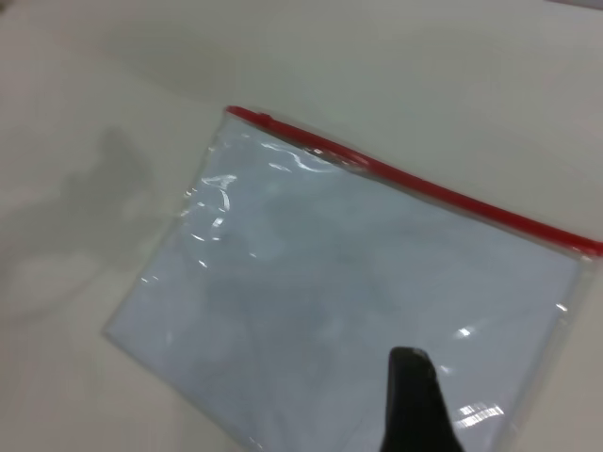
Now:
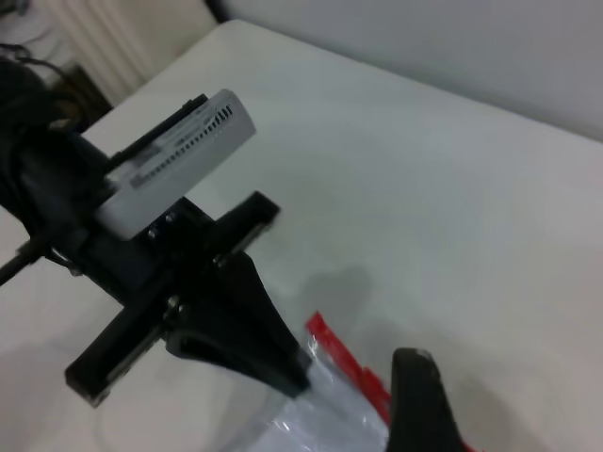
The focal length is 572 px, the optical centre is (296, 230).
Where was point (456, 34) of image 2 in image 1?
out of view
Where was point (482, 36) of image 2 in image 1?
out of view
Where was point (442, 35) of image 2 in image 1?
out of view
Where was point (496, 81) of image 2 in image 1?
out of view
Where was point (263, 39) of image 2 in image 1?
out of view
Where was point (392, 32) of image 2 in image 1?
out of view
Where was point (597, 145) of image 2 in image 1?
out of view
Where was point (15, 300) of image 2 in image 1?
out of view
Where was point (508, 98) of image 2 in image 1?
out of view
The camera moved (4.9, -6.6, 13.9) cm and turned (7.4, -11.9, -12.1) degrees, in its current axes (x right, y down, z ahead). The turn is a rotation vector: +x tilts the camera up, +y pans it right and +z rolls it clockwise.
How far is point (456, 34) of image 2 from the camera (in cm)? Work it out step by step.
In image 1: out of view, so can't triangulate
Depth ≈ 45.2 cm
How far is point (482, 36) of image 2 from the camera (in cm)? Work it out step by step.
In image 1: out of view, so can't triangulate
Depth ≈ 43.1 cm
